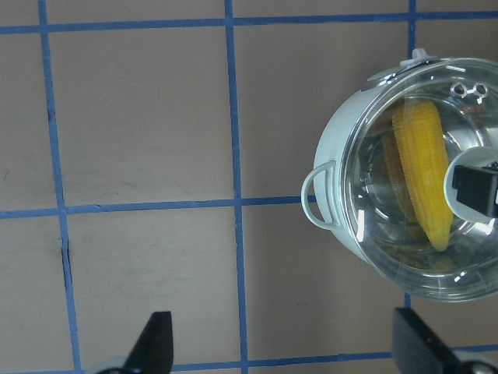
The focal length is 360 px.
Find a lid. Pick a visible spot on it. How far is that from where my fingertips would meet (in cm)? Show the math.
Where the fingertips would meet: pixel (278, 317), depth ≈ 16.0 cm
Lid: pixel (434, 112), depth ≈ 40.0 cm
Forward = object depth − fingertip depth = 40.0 − 16.0 = 24.0 cm
Right of the fingertips ≈ 19.1 cm
Down from the fingertips ≈ -14.1 cm
Distance = √(forward² + right² + down²) = √(24.0² + 19.1² + (-14.1)²) = 33.8 cm
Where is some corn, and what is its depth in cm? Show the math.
Position in the image: (415, 120)
Opposite edges: (411, 101), (443, 250)
Span in the image = √((443 − 411)² + (250 − 101)²) = 152 px
True span ≈ 18.3 cm
Distance from the camera = focal length × true span ÷ span in the image = 360 × 18.3 ÷ 152 = 43.3 cm
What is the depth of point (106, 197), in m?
0.490
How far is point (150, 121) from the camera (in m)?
0.481
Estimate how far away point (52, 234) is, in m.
0.493
